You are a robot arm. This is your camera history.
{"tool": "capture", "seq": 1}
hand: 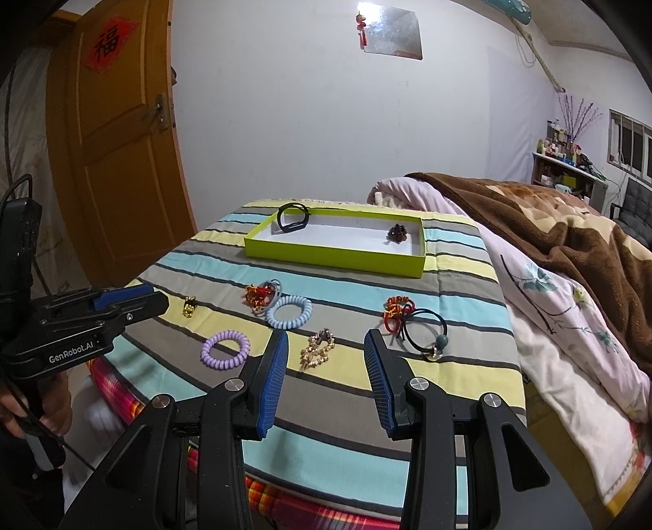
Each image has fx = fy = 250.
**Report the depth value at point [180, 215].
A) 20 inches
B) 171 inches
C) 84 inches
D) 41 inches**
D

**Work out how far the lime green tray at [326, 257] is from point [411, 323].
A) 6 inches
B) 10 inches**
A

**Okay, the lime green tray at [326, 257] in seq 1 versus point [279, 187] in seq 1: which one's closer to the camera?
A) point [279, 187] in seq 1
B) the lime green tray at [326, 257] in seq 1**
B

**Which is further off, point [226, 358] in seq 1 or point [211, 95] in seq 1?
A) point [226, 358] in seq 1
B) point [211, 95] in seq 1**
B

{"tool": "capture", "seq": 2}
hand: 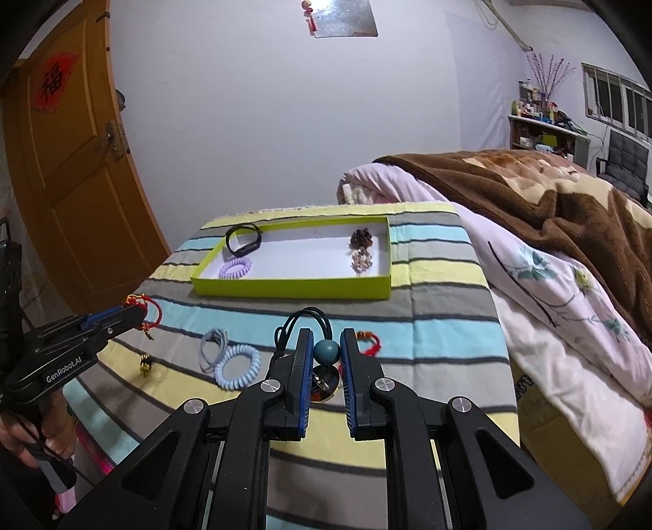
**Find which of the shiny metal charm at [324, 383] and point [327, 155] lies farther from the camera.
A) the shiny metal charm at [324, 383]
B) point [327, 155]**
B

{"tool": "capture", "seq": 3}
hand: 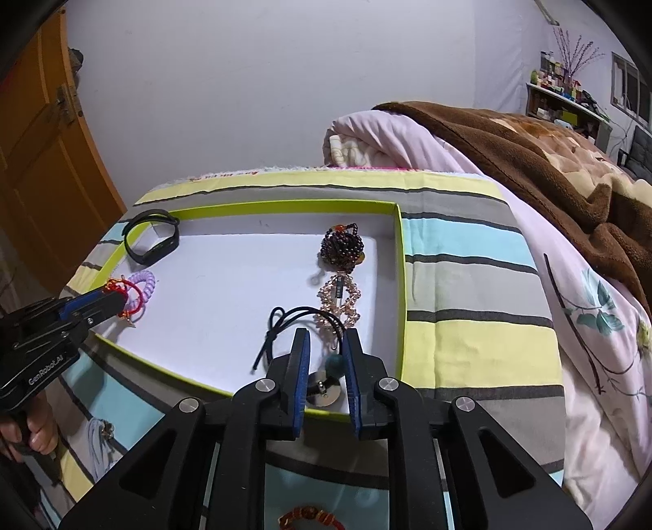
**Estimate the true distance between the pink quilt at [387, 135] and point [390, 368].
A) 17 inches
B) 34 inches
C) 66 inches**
A

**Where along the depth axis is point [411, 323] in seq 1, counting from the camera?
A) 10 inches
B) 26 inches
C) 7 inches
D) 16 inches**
A

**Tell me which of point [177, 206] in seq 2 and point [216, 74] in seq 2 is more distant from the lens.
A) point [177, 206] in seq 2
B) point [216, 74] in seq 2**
A

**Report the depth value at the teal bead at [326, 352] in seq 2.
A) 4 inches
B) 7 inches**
A

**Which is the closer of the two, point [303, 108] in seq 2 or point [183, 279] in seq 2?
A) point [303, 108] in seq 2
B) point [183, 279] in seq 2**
B

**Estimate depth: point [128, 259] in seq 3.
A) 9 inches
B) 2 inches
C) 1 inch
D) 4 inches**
A

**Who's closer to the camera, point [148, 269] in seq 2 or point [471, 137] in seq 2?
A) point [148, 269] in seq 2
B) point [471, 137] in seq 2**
A

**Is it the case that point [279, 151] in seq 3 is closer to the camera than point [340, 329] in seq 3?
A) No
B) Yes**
A

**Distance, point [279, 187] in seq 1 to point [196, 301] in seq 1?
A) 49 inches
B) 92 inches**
A

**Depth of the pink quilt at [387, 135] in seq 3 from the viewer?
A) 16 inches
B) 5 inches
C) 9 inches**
A

